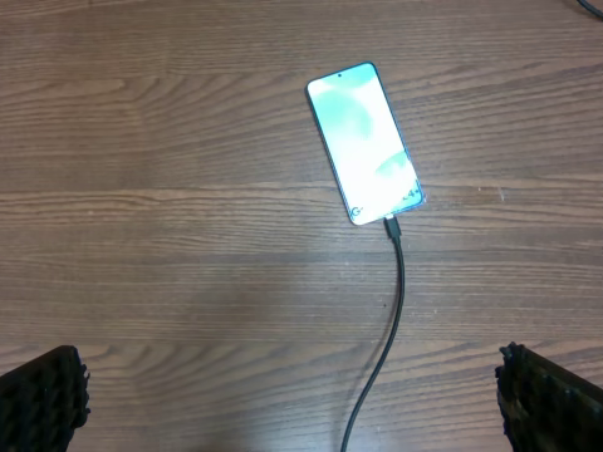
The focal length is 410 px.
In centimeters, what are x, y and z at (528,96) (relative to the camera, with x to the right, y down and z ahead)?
(23.2, -13.3, 42.7)

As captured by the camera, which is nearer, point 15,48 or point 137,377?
point 137,377

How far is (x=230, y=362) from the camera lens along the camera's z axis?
1.330 feet

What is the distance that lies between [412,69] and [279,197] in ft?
0.633

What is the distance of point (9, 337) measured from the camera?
410mm

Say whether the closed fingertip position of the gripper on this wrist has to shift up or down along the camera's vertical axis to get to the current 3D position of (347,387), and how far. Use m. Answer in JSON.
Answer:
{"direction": "down", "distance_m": 0.125}

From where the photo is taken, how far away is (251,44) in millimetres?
435

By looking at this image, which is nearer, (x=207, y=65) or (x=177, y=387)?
(x=177, y=387)

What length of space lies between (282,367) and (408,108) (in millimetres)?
293

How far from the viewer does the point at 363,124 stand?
41.6 centimetres

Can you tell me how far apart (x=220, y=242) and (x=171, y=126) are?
0.135 metres

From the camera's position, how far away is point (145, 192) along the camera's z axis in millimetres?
421

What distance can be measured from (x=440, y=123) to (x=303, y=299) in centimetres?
22.7

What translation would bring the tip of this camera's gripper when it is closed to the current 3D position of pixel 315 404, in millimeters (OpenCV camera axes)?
(20, 142, 306)

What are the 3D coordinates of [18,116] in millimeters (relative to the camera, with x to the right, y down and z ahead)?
(-311, -121, 429)

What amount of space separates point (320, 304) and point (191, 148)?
20.9cm

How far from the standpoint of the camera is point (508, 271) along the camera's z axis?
41.1 centimetres

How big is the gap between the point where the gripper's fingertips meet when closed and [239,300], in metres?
0.324

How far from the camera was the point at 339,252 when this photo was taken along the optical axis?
41.4 centimetres

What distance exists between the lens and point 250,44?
434 mm

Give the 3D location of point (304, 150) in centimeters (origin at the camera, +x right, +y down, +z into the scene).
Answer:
(0.3, -7.8, 42.3)

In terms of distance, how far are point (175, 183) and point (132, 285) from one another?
11.4 centimetres

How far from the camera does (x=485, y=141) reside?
423 millimetres

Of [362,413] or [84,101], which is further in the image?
[84,101]

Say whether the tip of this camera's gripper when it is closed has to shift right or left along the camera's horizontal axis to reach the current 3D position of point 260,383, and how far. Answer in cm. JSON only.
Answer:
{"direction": "left", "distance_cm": 3.5}
